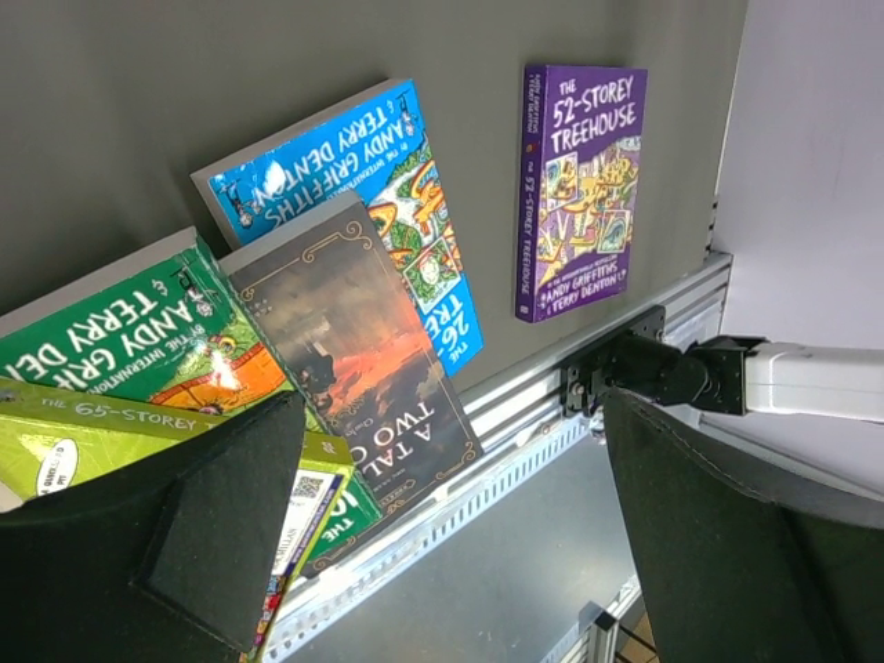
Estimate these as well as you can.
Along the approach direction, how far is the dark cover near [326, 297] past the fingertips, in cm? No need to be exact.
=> The dark cover near [326, 297] is 10 cm ahead.
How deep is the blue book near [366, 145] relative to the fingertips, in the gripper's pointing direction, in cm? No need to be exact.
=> About 18 cm along the axis.
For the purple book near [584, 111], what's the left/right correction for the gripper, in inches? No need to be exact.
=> 4 in right, approximately.
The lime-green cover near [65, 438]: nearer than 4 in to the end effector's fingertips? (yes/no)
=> no
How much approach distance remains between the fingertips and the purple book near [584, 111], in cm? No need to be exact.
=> 32 cm more.
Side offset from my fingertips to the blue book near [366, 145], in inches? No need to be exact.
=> Approximately 2 in left.
